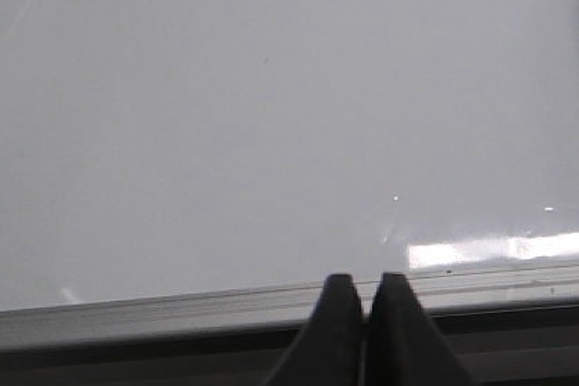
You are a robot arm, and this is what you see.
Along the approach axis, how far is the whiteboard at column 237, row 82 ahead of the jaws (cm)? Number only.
25.6
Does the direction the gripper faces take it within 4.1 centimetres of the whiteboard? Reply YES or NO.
NO
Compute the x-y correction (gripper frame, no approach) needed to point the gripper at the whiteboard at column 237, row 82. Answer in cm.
left: 6.5, down: 3.2
